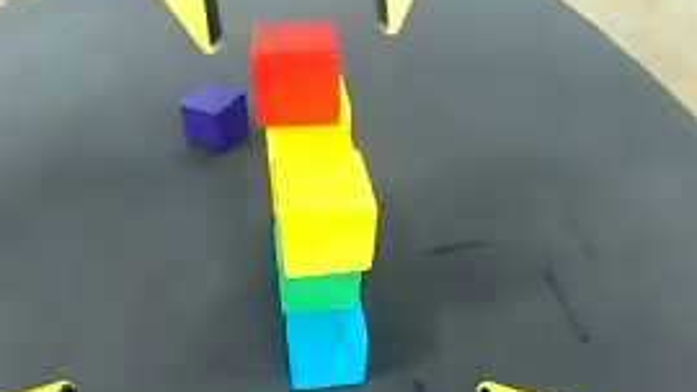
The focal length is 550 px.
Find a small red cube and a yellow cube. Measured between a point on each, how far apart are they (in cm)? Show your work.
Small red cube: at (292, 63), depth ≈ 18.4 cm
Yellow cube: at (321, 192), depth ≈ 17.2 cm
Difference across the image ≈ 4.5 cm
Depth difference = 18.4 - 17.2 = 1.2 cm
Straight-line distance = √(difference across the image² + depth difference²) = √(4.5² + 1.2²) = 4.7 cm
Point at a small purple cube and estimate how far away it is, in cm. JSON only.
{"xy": [212, 114], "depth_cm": 32.4}
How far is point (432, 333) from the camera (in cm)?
23.3
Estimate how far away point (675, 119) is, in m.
0.354
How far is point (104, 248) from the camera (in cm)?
28.2
